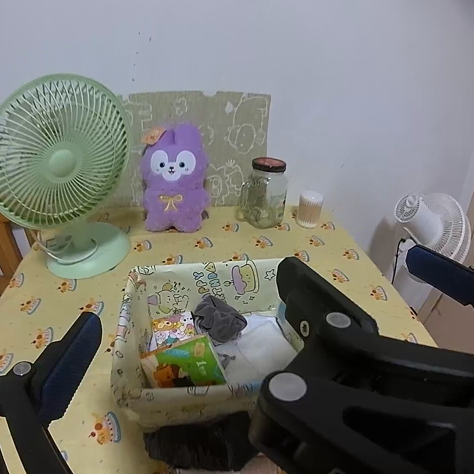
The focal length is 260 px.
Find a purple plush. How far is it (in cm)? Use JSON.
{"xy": [175, 179], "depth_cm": 49.7}
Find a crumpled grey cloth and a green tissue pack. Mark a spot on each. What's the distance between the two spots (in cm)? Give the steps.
Crumpled grey cloth: pixel (219, 321), depth ≈ 26.9 cm
Green tissue pack: pixel (190, 363), depth ≈ 22.6 cm
Difference across the image ≈ 4.1 cm
Depth difference = 26.9 - 22.6 = 4.3 cm
Straight-line distance = sqrt(difference across the image^2 + depth difference^2) = sqrt(4.1^2 + 4.3^2) = 5.9 cm
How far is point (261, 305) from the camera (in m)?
0.321
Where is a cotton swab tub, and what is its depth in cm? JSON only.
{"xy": [310, 209], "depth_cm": 53.8}
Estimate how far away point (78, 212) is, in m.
0.348
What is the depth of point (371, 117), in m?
0.545
